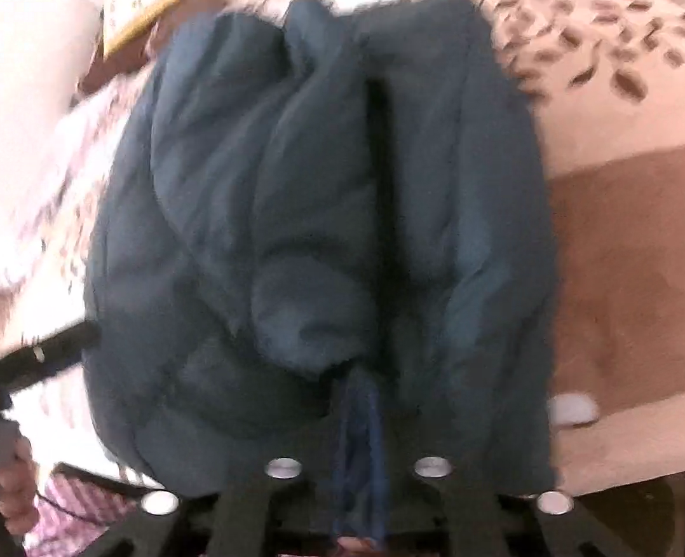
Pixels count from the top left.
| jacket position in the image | x=309, y=235 |
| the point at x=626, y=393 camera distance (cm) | 13 |
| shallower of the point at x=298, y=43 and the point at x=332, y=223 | point at x=332, y=223 |
